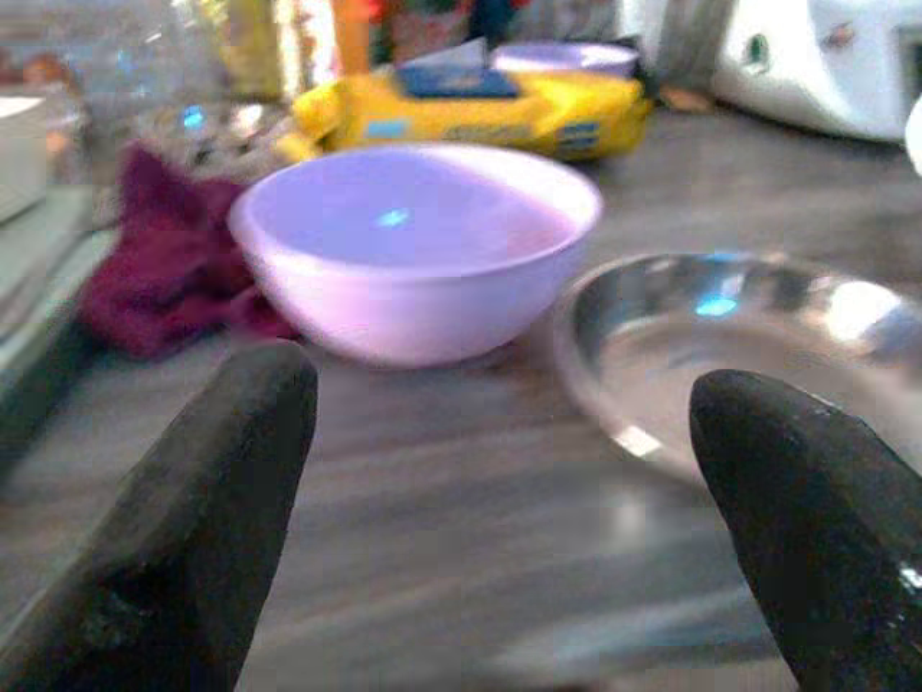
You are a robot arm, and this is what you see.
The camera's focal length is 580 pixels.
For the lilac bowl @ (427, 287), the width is 11.6 centimeters.
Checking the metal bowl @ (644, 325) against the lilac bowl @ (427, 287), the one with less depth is the lilac bowl.
